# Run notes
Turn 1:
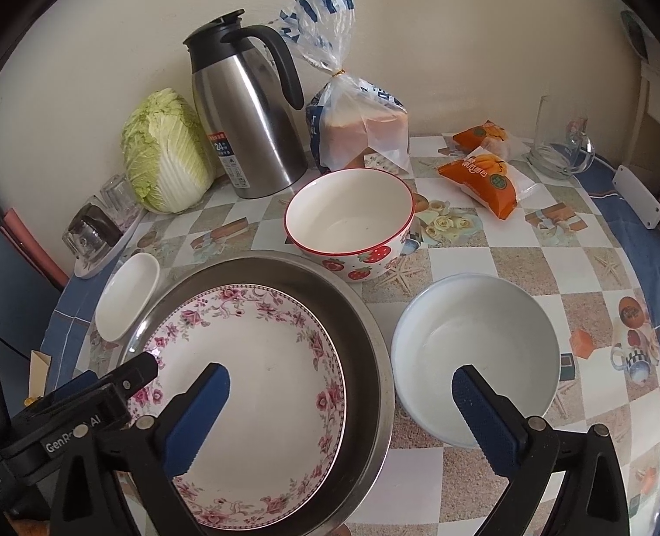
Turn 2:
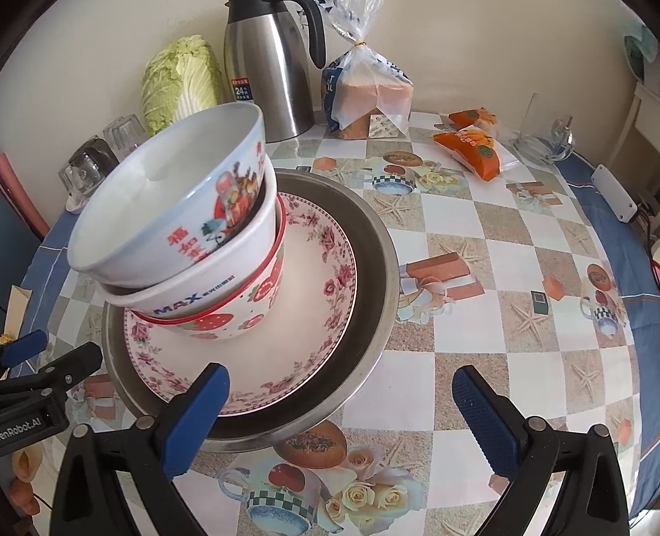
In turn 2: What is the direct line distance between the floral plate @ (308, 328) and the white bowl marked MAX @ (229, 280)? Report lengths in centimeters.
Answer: 7.9
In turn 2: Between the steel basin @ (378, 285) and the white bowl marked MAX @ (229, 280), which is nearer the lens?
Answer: white bowl marked MAX
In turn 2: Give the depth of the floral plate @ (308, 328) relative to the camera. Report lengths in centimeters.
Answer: 17.6
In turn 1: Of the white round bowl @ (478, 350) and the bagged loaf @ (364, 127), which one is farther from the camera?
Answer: bagged loaf
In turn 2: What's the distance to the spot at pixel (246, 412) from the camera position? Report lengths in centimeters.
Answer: 12.1
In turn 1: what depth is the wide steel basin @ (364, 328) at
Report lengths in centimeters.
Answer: 15.9
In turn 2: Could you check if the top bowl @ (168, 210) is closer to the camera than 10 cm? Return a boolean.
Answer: True
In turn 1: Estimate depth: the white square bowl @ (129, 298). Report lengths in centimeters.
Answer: 27.6
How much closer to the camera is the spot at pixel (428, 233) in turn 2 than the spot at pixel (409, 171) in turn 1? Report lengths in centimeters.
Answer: 8.5
